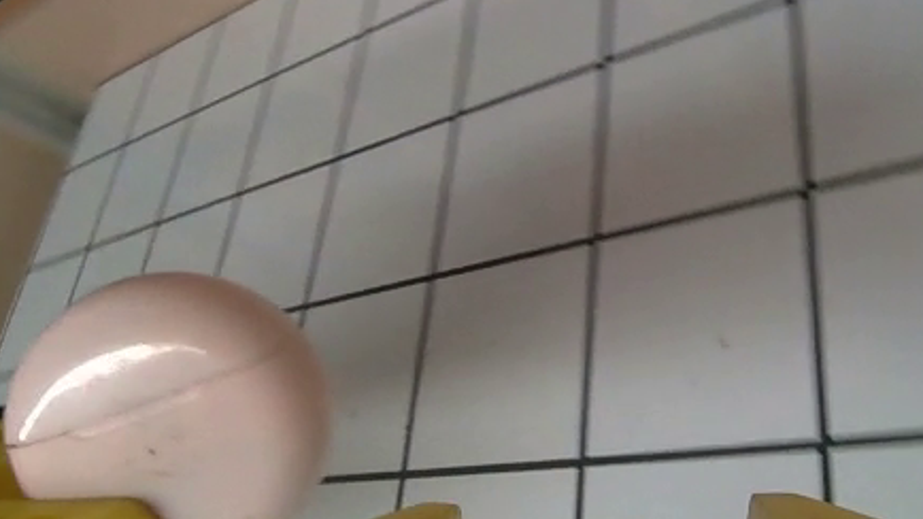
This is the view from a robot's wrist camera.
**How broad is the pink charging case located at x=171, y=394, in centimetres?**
It measures about 4.7 centimetres.

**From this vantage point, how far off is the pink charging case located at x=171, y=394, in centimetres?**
Roughly 12.5 centimetres.

